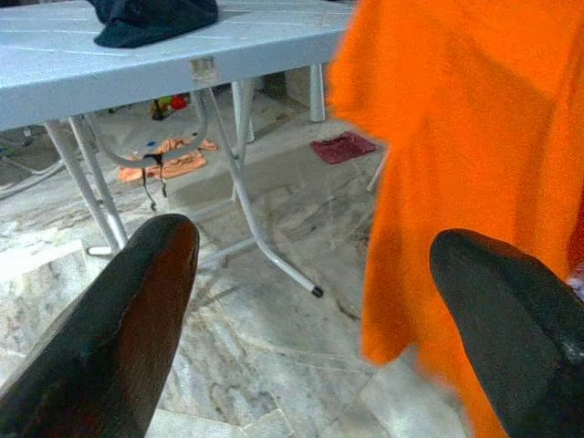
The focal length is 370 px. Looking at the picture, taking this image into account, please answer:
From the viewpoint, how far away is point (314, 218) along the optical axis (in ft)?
4.301

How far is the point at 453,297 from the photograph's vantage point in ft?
0.297

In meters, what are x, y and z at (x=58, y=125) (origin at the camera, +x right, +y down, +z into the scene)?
(-0.405, -0.158, 0.633)

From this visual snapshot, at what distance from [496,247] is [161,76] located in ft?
1.476

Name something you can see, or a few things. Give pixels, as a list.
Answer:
- orange shirt (465, 155)

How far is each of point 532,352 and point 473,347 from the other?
1.8 cm

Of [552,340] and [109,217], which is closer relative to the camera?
[552,340]

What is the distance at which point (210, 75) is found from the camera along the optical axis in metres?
0.471

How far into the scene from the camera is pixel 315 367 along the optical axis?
884mm

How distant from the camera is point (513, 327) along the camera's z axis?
68 mm

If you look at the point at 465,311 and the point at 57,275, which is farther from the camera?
the point at 57,275

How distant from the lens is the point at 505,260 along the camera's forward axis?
0.253 feet

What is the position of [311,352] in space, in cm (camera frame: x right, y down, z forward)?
(4.4, 33.5, 91.2)

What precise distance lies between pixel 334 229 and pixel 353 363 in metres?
0.488

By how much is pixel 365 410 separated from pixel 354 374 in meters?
0.081

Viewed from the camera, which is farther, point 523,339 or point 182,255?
point 182,255

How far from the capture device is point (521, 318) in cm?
6.6

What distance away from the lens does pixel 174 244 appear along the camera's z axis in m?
0.083
